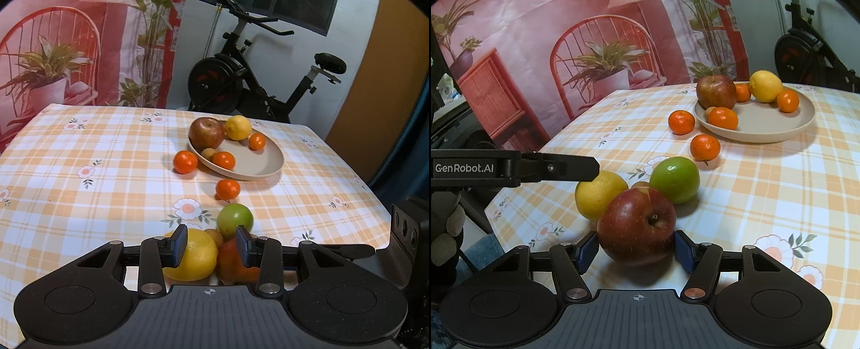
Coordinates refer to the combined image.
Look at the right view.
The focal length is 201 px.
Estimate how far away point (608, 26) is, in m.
0.552
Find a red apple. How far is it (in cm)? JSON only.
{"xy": [636, 225], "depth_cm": 12.0}
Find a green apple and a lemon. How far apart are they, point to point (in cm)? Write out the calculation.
Green apple: pixel (675, 179), depth ≈ 17.3 cm
Lemon: pixel (598, 196), depth ≈ 18.5 cm
Gap in the image plane ≈ 7.1 cm
Depth gap = 18.5 - 17.3 = 1.2 cm
Straight-line distance = √(gap in the image plane² + depth gap²) = √(7.1² + 1.2²) = 7.2 cm
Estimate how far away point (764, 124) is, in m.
0.229
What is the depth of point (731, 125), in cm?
23.0
